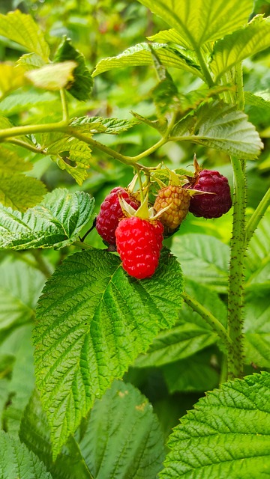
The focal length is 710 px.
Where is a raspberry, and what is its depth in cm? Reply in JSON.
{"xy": [139, 245], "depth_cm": 24.7}
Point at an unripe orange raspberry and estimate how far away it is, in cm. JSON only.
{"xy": [174, 204], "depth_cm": 25.0}
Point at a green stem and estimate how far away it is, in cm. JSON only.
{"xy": [237, 272], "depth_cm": 26.8}
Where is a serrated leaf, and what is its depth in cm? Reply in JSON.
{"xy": [95, 330], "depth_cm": 24.8}
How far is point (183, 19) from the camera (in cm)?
22.2
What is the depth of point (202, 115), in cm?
22.9
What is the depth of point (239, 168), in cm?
25.6
